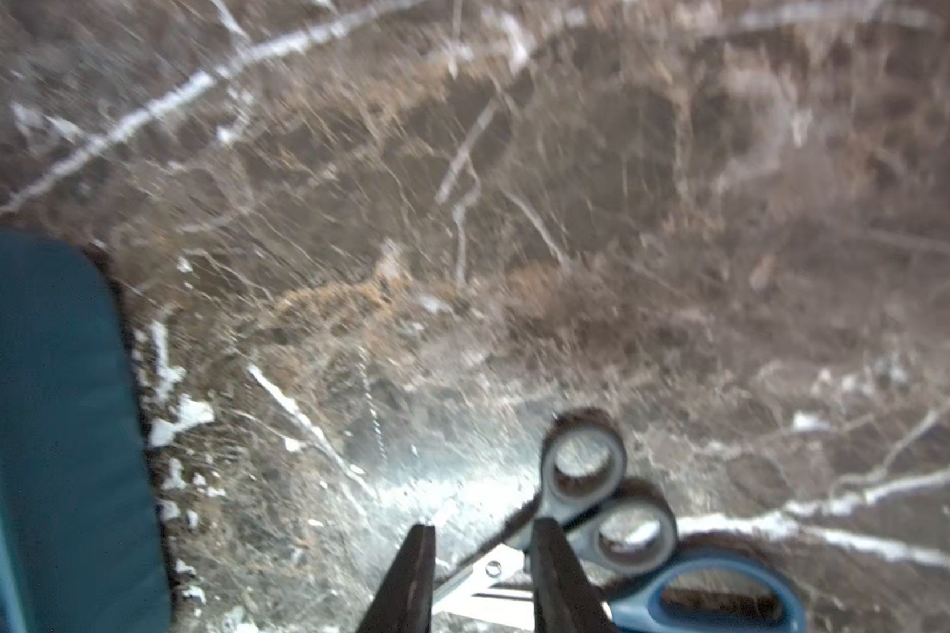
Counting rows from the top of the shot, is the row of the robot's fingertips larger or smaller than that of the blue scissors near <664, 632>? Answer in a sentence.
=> The row number is smaller for the robot's fingertips.
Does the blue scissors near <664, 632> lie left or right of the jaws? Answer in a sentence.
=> To center on the blue scissors near <664, 632>, the arm must translate right.
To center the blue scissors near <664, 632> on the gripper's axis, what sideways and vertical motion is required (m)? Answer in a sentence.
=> The in-plane displacement from the gripper axis to the blue scissors near <664, 632> amounts to 0.075 m right and 0.082 m down.
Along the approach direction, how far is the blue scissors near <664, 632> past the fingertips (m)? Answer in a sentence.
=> Along the gripper's pointing direction, the blue scissors near <664, 632> lies ahead of the fingertips by 0.024 m.
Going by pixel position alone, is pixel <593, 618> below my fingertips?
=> Yes.
